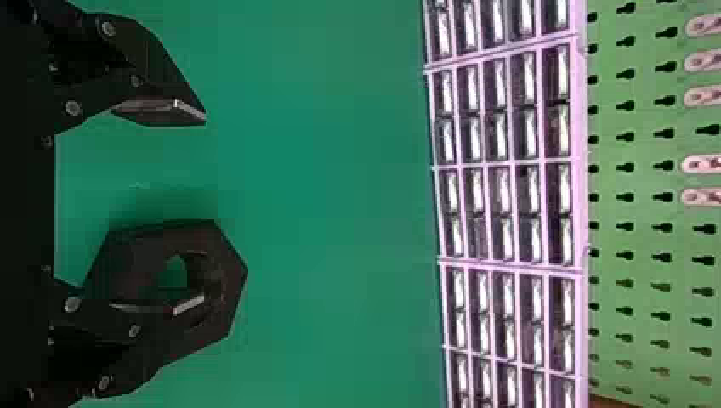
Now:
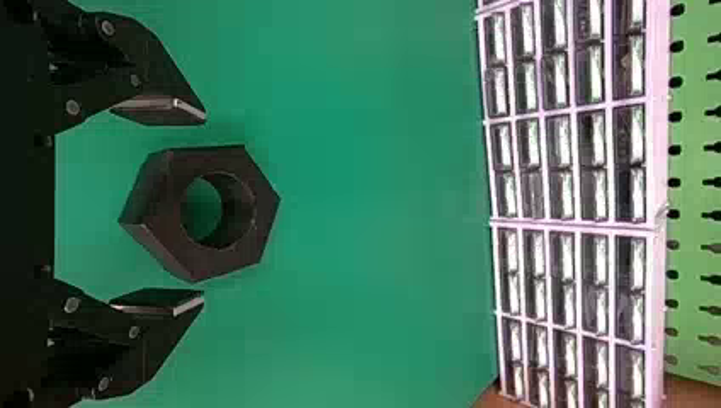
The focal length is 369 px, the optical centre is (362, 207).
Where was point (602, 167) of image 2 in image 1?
[537, 215]
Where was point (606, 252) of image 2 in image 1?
[541, 291]
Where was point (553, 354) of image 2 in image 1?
[496, 385]
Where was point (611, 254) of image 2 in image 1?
[545, 293]
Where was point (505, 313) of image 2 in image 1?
[453, 347]
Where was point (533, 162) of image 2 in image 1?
[477, 207]
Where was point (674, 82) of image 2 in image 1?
[592, 139]
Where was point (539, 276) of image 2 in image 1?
[484, 312]
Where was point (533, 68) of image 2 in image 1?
[477, 123]
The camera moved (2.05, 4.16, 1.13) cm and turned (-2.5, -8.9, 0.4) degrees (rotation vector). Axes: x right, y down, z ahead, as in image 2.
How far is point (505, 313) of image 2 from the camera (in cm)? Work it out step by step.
Same point in image 1: (453, 347)
Lens distortion: small
With the camera's turn undone = (453, 347) rotated by (2.5, 8.9, -0.4) degrees = (516, 335)
Parallax in y = 335 − 313 = 22 px
Pixels from centre = 335 − 207 = 128 px
Depth = (focal length × move down − pixels from centre × move ahead) / parallax = (369 × 4.16 − 128 × 1.13) / 22 = (1535.04 − 144.64) / 22 = 1390.4 / 22 = 63.2 cm
